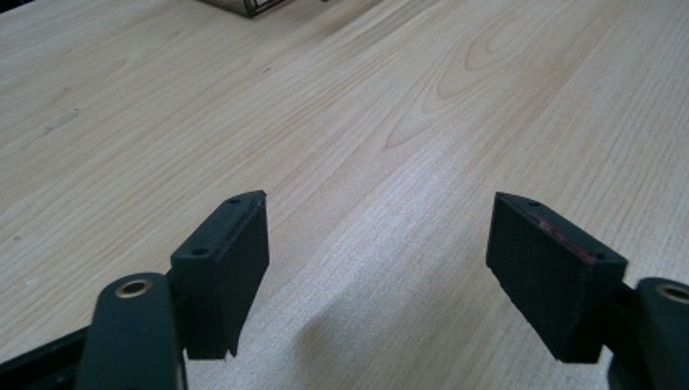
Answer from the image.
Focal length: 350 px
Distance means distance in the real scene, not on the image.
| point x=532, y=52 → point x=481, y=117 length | 6.7 centimeters |
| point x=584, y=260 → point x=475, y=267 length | 5.9 centimeters |
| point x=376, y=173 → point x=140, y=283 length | 10.7 centimeters |
